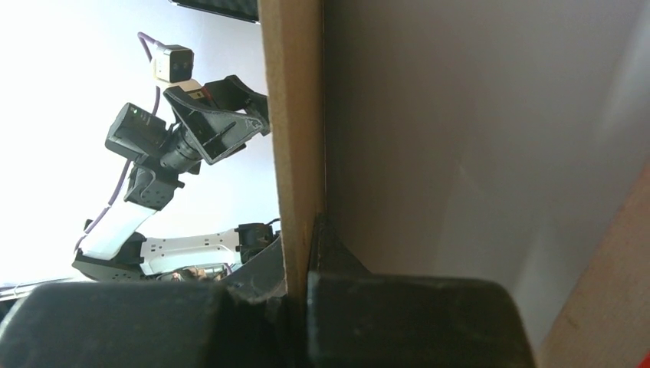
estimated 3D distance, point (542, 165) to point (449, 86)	5 centimetres
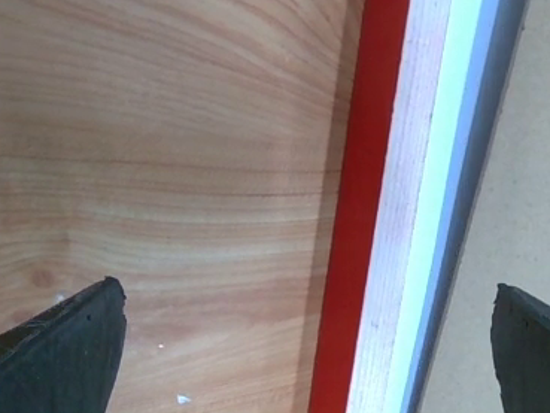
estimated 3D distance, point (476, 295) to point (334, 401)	7 centimetres
